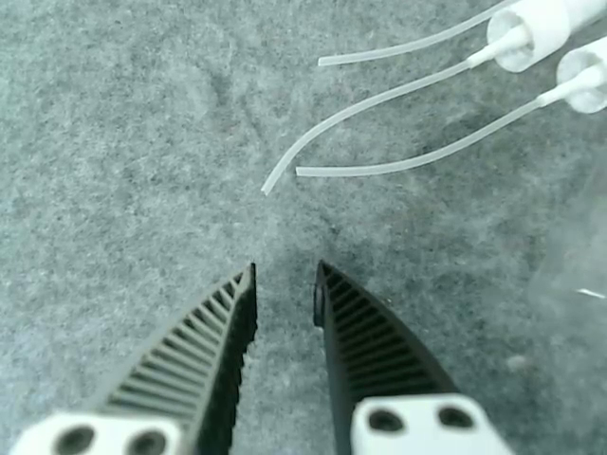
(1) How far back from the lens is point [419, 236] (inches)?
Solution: ~5.7 inches
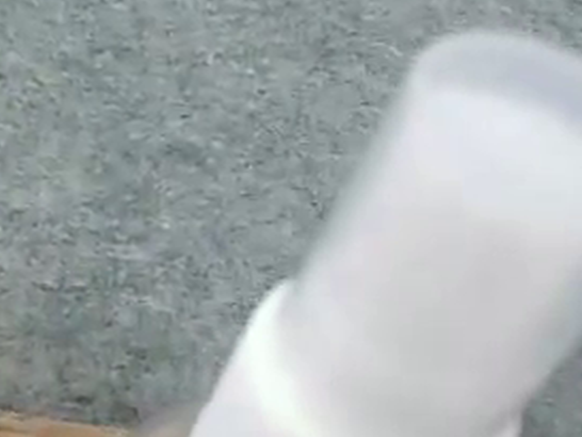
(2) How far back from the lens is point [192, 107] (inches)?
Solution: ~12.9 inches
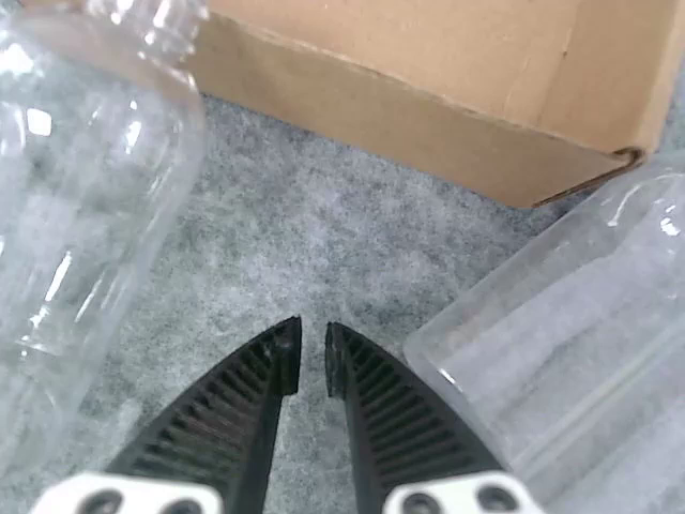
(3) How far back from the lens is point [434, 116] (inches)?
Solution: ~4.2 inches
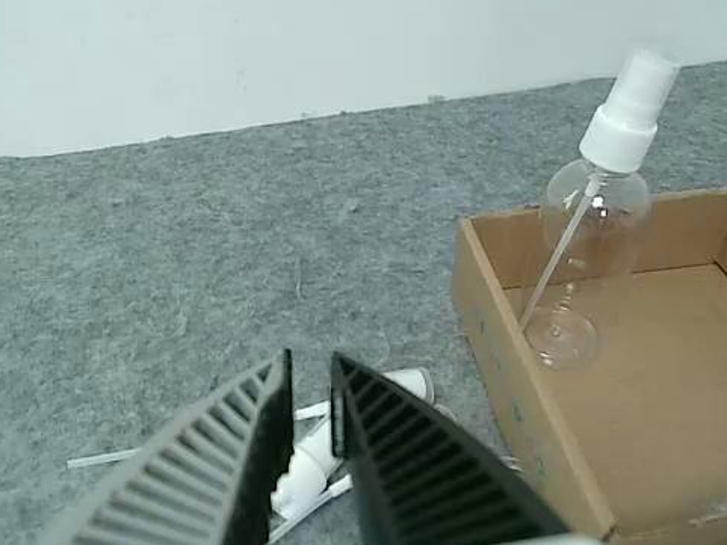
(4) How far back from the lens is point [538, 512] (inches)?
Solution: ~3.4 inches
